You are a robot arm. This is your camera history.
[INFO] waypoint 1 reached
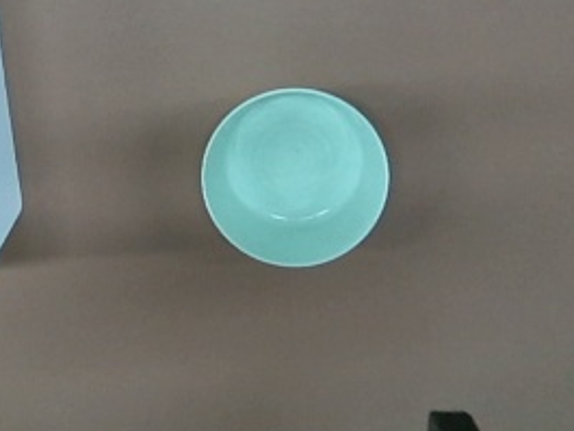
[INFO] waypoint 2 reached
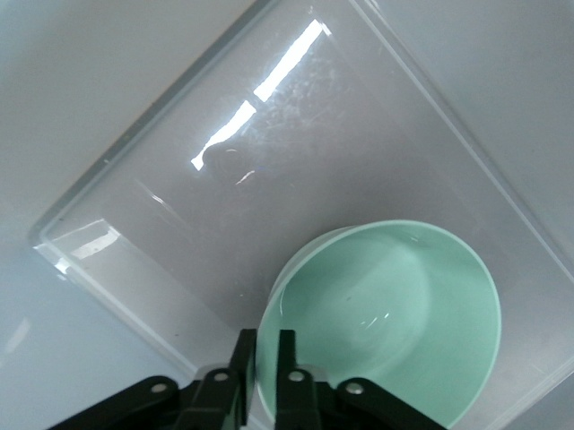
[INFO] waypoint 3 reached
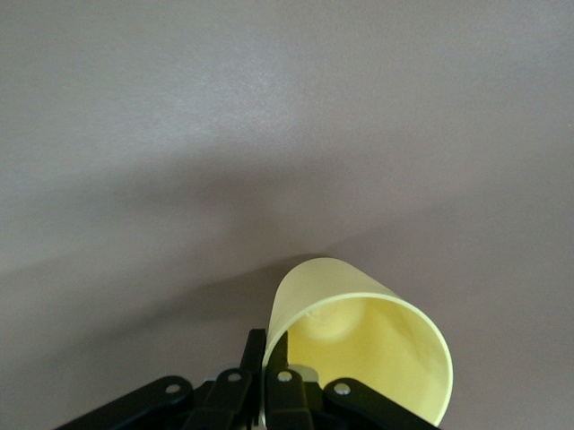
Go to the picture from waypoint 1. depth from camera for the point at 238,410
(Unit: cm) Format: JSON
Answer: {"answer_cm": 65.0}
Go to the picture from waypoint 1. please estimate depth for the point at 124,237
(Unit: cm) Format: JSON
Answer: {"answer_cm": 60.1}
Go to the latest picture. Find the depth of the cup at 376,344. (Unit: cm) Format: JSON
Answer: {"answer_cm": 19.4}
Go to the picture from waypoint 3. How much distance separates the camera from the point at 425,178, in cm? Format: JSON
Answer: {"answer_cm": 23.0}
